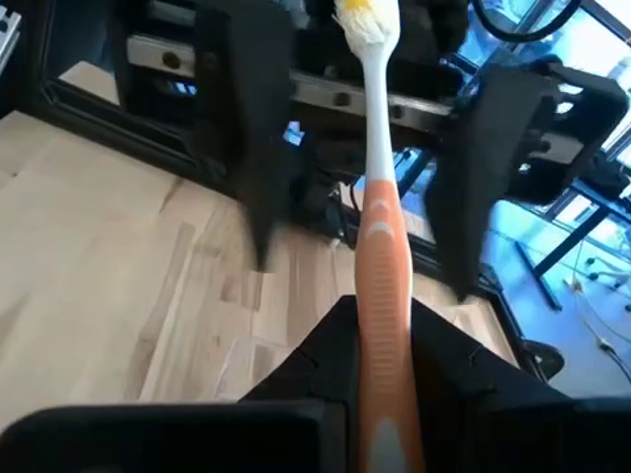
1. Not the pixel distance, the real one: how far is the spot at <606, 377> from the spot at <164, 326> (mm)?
around 3048 millimetres
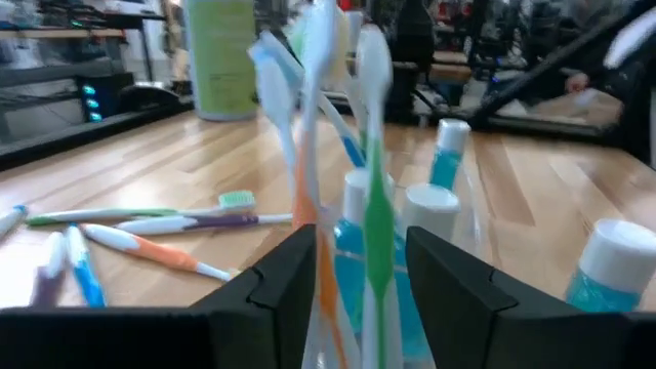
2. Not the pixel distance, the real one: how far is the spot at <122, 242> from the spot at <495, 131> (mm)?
around 554 millimetres
